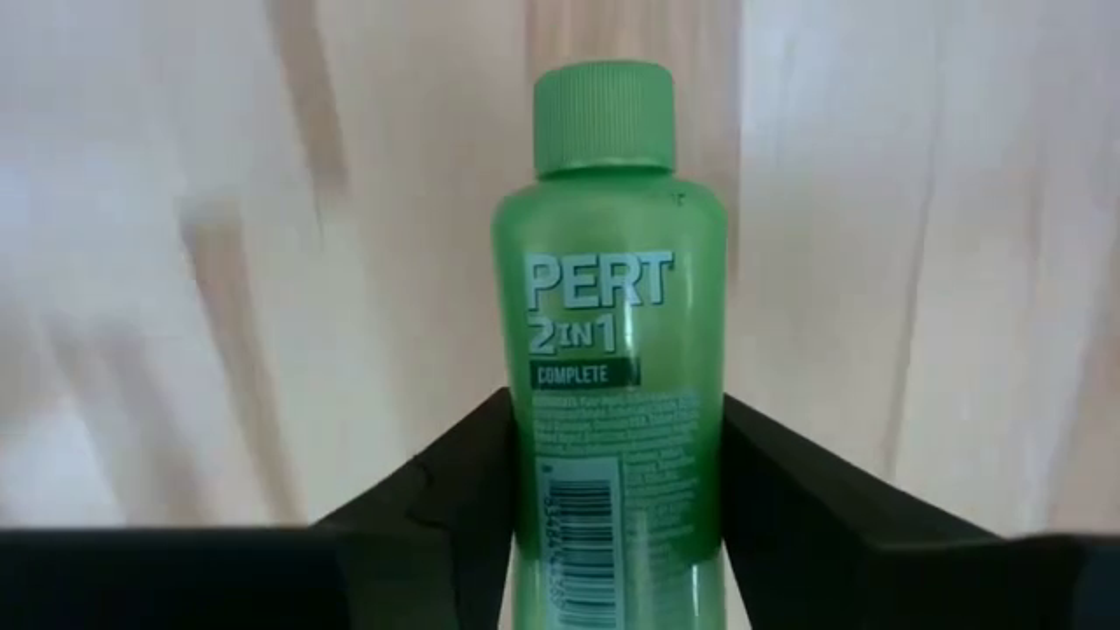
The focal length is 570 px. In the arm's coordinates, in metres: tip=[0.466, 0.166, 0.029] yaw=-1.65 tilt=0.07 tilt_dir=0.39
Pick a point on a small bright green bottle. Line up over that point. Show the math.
Small bright green bottle: pixel (609, 333)
Going straight down, the gripper lands at: (616, 414)
Error right in the image ≈ -0.003 m
Error up in the image ≈ 0.024 m
Image right, in the arm's axes = (cos(yaw), sin(yaw)) = (cos(-1.65), sin(-1.65)) = (-0.079, -0.997)
Image up, in the arm's axes = (-sin(yaw), cos(yaw)) = (0.997, -0.079)
Move = error right · image right + error up · image up = -0.003 · (-0.079, -0.997) + 0.024 · (0.997, -0.079) = (0.024, 0.001) m
Goal = tip + move = (0.466, 0.166) + (0.024, 0.001) = (0.490, 0.167) m
Distance to move = √(0.024² + 0.001²) = 0.024 m
Lined up to begin with (within 0.02 m)? 0.024 ≥ 0.02, so no
